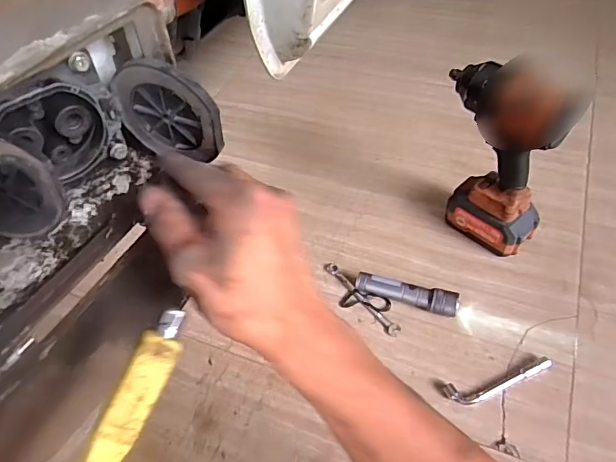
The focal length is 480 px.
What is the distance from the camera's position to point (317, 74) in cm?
109.2

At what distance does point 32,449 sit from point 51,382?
0.185 feet

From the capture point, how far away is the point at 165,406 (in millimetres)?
636

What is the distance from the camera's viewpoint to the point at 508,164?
0.654m

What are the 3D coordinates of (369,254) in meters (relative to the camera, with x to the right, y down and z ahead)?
(0.098, 0.039, 0.779)

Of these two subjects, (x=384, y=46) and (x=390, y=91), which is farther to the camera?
(x=384, y=46)

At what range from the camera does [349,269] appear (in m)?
0.762

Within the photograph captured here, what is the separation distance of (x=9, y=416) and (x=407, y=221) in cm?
64.6

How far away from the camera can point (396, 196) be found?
2.781ft

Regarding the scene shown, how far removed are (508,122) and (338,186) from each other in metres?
0.321

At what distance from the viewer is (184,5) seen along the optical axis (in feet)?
1.806

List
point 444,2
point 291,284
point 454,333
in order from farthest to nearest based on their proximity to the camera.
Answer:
point 444,2, point 454,333, point 291,284

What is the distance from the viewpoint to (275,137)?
91.6 centimetres

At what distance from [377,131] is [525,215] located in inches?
13.77

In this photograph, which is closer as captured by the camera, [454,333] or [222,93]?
[454,333]

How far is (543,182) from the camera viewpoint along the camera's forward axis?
849mm

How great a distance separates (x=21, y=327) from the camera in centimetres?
27.8

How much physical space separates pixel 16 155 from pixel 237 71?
2.972 ft

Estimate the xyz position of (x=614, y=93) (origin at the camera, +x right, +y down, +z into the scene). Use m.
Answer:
(0.598, -0.269, 0.944)

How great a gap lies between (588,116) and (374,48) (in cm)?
52.4

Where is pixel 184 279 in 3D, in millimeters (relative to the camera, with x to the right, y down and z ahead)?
(-68, 27, 265)

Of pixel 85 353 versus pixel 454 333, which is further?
pixel 454 333

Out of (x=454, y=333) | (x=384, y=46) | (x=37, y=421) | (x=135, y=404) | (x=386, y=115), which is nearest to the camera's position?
(x=135, y=404)
